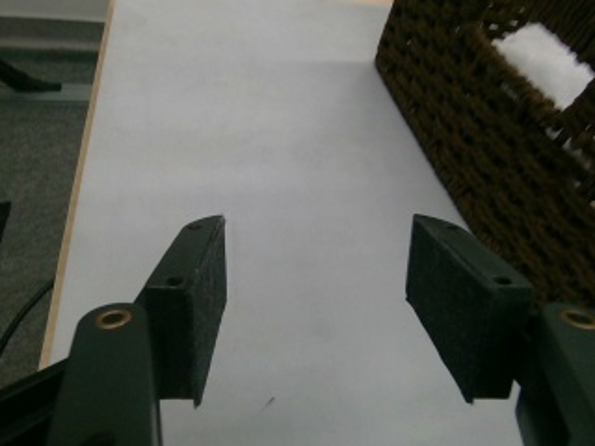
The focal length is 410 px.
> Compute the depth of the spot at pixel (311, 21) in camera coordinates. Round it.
36cm.
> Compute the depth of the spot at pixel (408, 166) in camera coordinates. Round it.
25cm.
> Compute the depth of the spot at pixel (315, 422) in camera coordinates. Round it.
15cm.
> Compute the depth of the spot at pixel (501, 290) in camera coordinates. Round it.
7cm.
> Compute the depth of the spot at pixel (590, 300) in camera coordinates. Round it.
17cm.
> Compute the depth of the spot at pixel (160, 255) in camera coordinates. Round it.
18cm.
